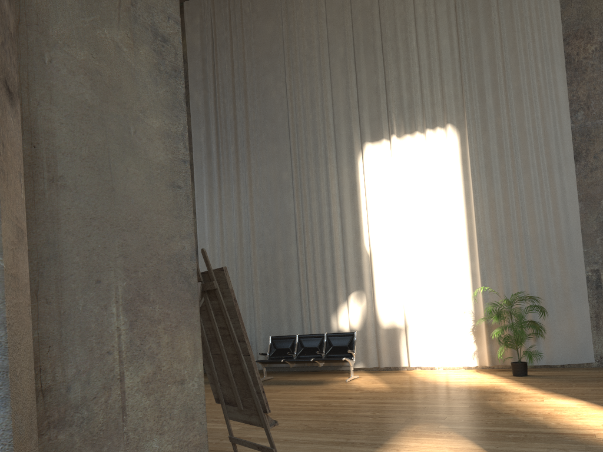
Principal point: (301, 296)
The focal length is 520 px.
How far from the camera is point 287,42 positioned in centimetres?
1082

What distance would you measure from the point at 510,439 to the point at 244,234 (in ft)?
26.3

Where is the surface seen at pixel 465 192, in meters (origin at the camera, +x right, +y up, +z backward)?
(2.93, 1.85, -9.24)

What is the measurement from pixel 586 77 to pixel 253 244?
679cm

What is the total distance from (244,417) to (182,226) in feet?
4.58

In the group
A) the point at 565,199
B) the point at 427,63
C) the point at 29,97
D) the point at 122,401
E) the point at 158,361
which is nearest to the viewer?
the point at 29,97

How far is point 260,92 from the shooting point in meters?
11.2

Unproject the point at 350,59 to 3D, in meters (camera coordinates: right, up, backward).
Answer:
(0.97, 4.68, -10.22)

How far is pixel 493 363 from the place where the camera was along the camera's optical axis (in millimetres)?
8995

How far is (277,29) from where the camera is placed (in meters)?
11.0

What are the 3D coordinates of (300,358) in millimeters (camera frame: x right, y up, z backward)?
(-17, -1168, -9711)

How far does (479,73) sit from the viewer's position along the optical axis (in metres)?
9.11

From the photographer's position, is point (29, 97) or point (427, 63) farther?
point (427, 63)

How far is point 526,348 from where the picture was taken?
28.7 feet

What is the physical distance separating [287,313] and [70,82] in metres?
8.78

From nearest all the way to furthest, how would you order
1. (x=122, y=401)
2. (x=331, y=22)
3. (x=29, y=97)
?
(x=29, y=97)
(x=122, y=401)
(x=331, y=22)

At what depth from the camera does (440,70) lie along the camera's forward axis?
9410mm

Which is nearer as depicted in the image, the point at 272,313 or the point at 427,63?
the point at 427,63

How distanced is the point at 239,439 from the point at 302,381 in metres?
5.86

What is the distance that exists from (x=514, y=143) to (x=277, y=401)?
5.88 meters

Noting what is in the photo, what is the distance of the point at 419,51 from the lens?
955 cm

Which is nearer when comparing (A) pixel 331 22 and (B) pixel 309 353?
(B) pixel 309 353

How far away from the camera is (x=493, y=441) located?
4478 mm
